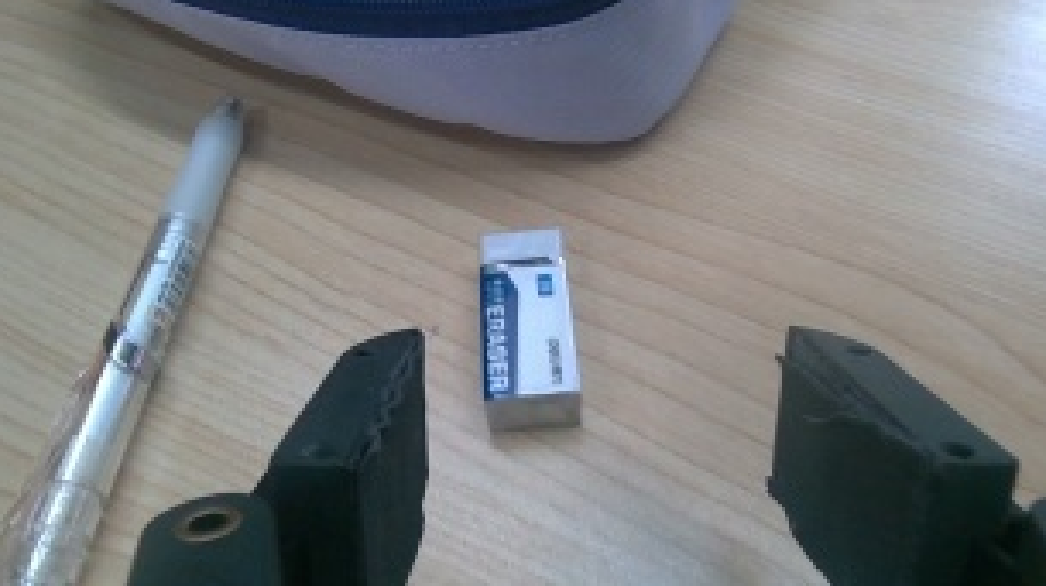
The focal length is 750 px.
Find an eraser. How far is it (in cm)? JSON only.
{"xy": [529, 344], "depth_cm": 14.1}
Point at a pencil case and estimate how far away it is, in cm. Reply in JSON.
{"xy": [533, 35], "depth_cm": 15.8}
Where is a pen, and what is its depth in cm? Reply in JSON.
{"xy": [49, 526], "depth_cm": 12.6}
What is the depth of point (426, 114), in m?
0.19
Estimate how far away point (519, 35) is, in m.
0.16
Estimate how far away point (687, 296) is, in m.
0.16
